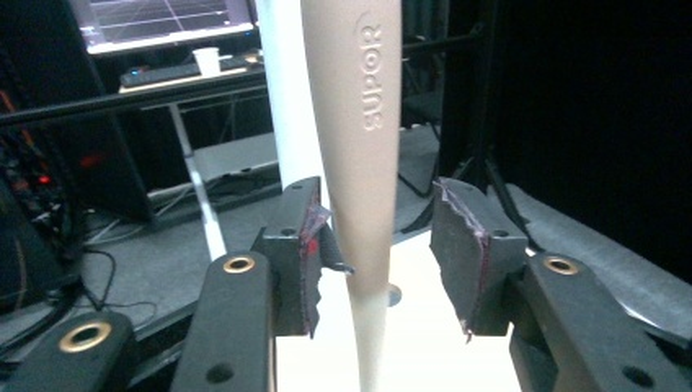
1. For this image, is the camera closer to the spot at (x=433, y=337) or not, when compared with the spot at (x=234, y=20)?
A. Yes
B. No
A
2. closer one? the spot at (x=255, y=113) / the monitor at (x=165, y=22)
A. the monitor at (x=165, y=22)
B. the spot at (x=255, y=113)
A
3. what depth is the spot at (x=514, y=46) at
A. 74 cm
B. 144 cm
B
